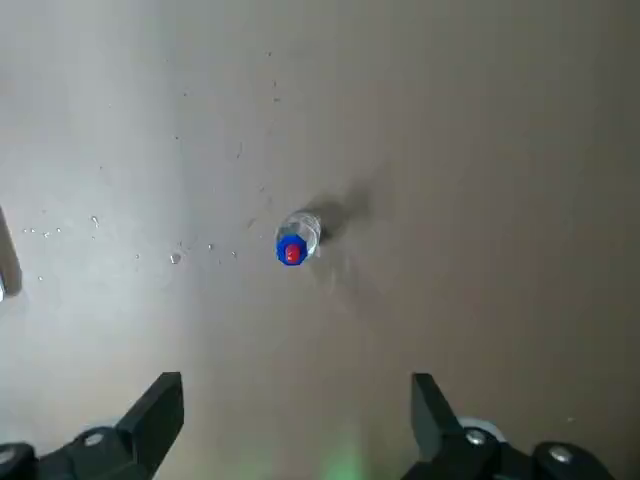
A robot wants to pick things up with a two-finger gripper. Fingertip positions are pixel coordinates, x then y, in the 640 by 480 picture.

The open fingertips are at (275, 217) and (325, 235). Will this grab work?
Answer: No

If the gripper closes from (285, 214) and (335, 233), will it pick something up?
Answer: No

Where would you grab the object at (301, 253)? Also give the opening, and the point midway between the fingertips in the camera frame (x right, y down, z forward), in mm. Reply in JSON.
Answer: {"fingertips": [[269, 232], [319, 250]], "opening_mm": 62, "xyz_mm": [-31, 0, 455]}

